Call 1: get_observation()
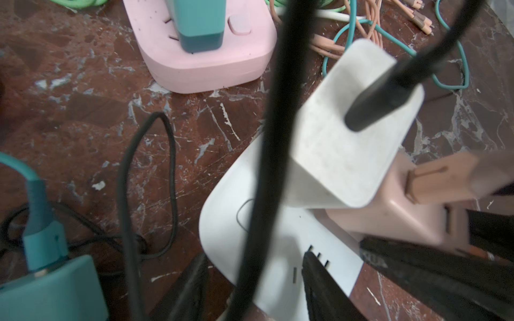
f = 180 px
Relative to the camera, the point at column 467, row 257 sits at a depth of 2.5 inches.
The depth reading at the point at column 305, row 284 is 3.6 inches.
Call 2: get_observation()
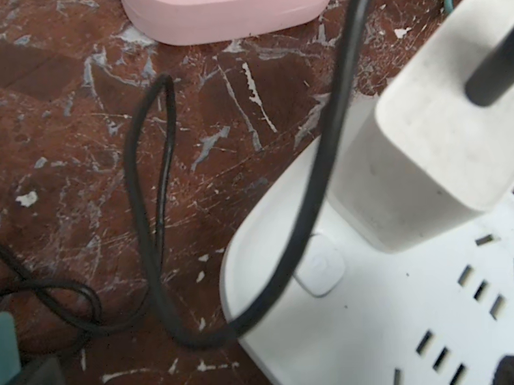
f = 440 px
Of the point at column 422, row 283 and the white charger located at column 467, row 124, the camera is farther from the point at column 422, row 283.
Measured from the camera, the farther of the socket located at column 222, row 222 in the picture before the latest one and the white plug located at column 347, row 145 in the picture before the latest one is the socket.
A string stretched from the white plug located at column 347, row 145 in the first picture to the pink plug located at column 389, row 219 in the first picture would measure 1.4 inches.
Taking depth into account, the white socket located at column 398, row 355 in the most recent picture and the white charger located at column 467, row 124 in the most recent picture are 2.9 inches apart.
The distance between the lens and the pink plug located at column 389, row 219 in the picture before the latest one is 2.6 inches.
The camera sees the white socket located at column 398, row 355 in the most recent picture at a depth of 5.3 inches.
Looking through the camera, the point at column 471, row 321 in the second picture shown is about 5.5 inches away.
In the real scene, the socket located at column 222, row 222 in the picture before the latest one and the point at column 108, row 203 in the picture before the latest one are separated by 2.9 inches, point to point.
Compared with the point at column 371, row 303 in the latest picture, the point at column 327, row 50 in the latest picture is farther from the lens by 2.2 inches.
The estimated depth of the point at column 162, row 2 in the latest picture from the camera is 6.1 inches.
